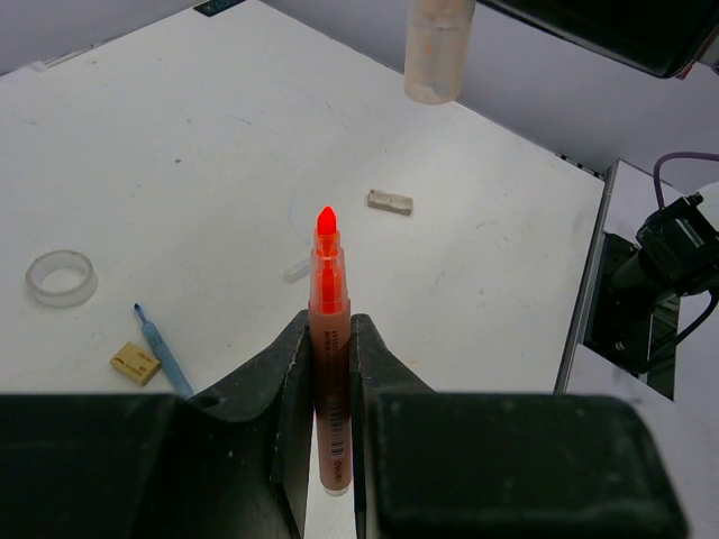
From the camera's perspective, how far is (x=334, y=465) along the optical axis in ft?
0.460

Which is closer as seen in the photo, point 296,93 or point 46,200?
point 46,200

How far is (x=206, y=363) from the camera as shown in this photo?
1.257 feet

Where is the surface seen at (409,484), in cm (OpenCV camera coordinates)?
(0.4, 1.5, 3.1)

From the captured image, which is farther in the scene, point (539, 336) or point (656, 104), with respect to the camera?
point (656, 104)

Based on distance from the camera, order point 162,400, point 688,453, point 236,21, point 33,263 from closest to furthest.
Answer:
point 162,400, point 33,263, point 688,453, point 236,21

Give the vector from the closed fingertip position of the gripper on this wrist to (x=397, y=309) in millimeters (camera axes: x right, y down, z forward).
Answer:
(53, 20, 311)

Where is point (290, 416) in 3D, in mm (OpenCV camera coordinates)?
(-12, 27, 84)

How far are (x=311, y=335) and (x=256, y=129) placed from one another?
0.501 m

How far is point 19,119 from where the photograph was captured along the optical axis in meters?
0.485

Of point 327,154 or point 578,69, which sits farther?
point 578,69

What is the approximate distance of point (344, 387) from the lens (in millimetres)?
124

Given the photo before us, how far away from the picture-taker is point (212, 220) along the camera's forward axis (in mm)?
468

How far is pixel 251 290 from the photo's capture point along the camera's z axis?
433 mm

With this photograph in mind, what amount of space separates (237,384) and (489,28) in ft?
2.430

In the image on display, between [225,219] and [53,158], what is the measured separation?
194mm

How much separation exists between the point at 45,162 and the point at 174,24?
0.327 metres

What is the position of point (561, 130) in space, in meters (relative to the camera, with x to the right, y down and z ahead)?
(0.345, -0.234, 0.718)

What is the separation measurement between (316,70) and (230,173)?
26.5 centimetres

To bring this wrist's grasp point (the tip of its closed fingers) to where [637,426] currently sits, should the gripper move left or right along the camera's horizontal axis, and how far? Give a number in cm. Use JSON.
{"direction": "right", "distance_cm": 2.7}

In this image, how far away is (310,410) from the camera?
120 mm

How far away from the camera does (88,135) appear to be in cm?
49.5

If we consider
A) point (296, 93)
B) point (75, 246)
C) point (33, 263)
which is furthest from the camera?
point (296, 93)

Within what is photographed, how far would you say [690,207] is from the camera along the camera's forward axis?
42.5cm

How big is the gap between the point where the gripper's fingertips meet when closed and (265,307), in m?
0.288

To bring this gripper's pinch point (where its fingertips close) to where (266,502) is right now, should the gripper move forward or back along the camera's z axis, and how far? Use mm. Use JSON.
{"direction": "back", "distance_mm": 81}

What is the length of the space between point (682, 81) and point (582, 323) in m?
0.395
